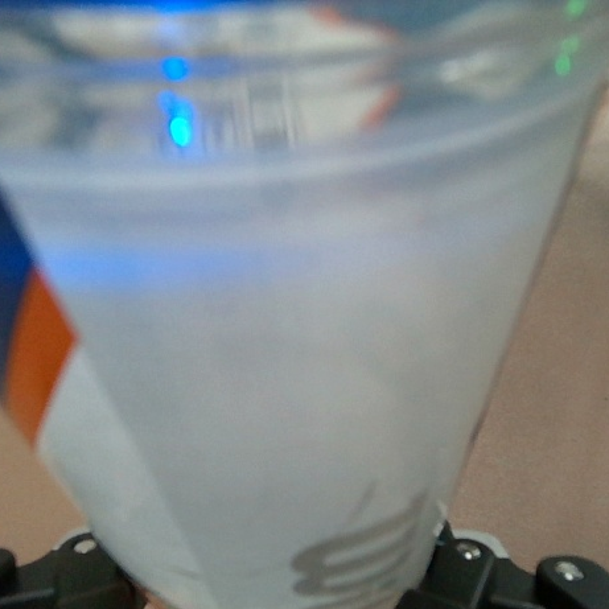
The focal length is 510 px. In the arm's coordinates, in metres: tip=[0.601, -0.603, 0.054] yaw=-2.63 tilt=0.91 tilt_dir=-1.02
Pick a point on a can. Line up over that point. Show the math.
Can: pixel (280, 357)
Spot straight below the gripper: (291, 516)
Offset right in the image ≈ 0.000 m
Offset up in the image ≈ 0.027 m
Image right, in the arm's axes = (cos(yaw), sin(yaw)) = (cos(-2.63), sin(-2.63)) = (-0.872, -0.490)
Image up, in the arm's axes = (-sin(yaw), cos(yaw)) = (0.490, -0.872)
Move = offset right · image right + offset up · image up = 0.000 · (-0.872, -0.490) + 0.027 · (0.490, -0.872) = (0.013, -0.024) m
New position = tip + move = (0.601, -0.603) + (0.013, -0.024) = (0.614, -0.627) m
Length of the move = √(0.013² + (-0.024)²) = 0.027 m
Lined up before the move (within 0.02 m)? 0.027 ≥ 0.02, so no
